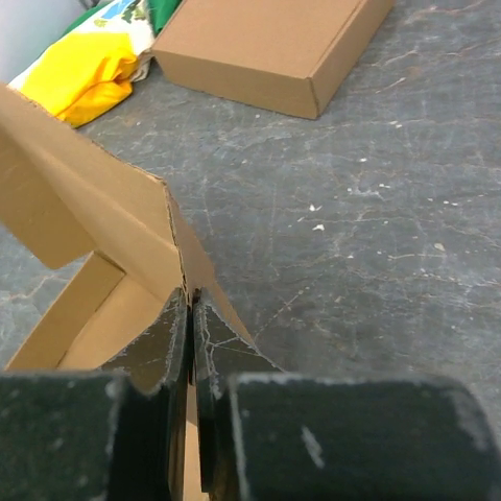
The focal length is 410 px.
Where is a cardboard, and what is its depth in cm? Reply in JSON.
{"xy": [281, 56], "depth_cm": 45.8}
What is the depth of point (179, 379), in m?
0.073
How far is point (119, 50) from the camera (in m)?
0.592
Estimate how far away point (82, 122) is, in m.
0.659
